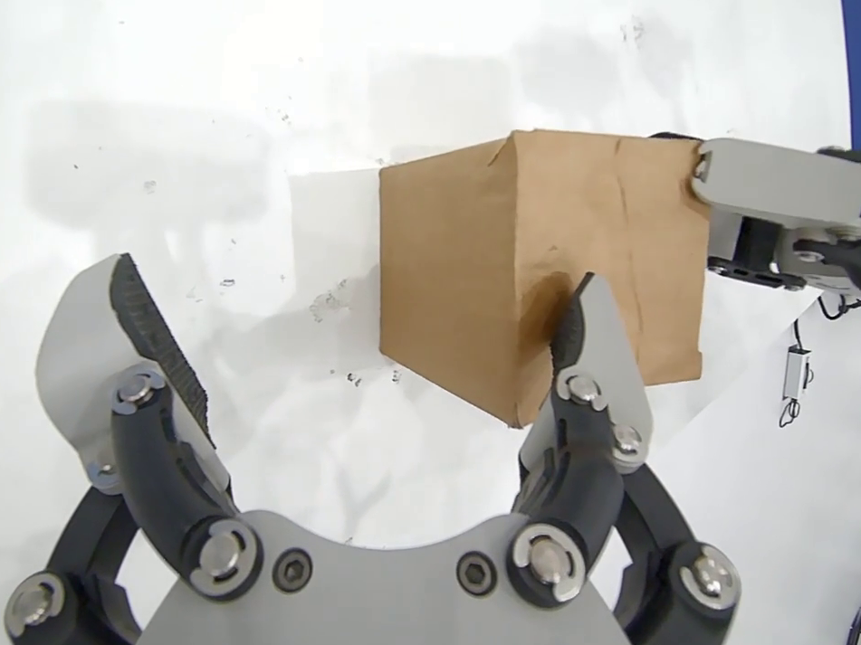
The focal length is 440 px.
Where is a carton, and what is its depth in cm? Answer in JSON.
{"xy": [540, 251], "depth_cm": 11.6}
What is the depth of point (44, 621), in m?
0.062
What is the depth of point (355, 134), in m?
0.174
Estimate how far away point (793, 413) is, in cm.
214.6
